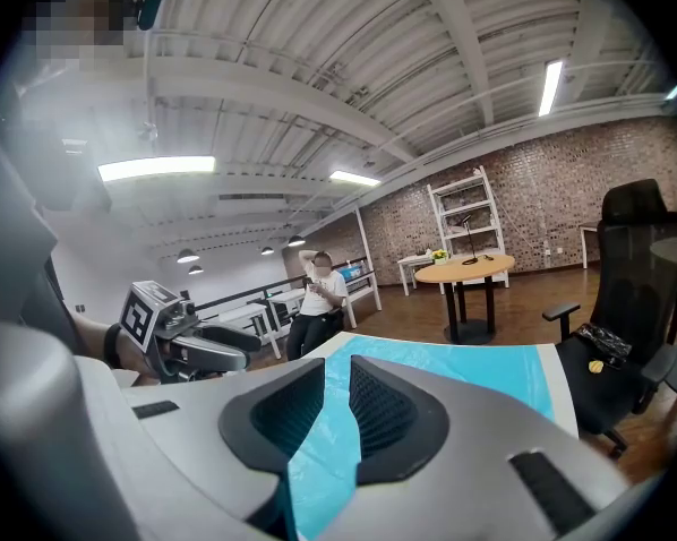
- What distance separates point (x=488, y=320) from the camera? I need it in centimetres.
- Roughly 135.1 cm
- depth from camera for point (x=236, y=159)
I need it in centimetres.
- Roughly 205.2 cm
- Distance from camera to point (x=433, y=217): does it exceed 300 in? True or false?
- False
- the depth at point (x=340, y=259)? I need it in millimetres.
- Roughly 5520 mm
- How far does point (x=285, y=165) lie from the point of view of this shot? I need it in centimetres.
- Roughly 267.0 cm
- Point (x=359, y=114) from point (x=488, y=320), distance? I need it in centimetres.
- Roughly 282.8 cm
